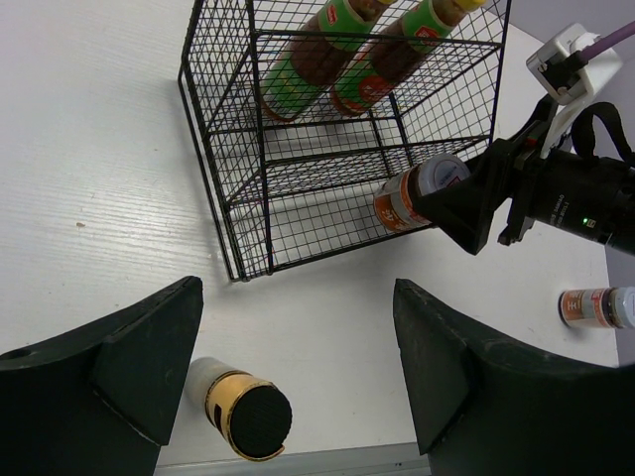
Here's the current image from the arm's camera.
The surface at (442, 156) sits 14.6 inches from the camera.
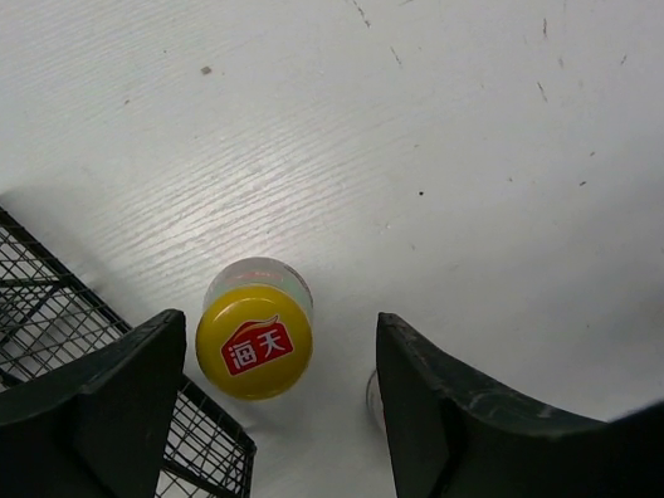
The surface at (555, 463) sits 1.8 inches from the camera.
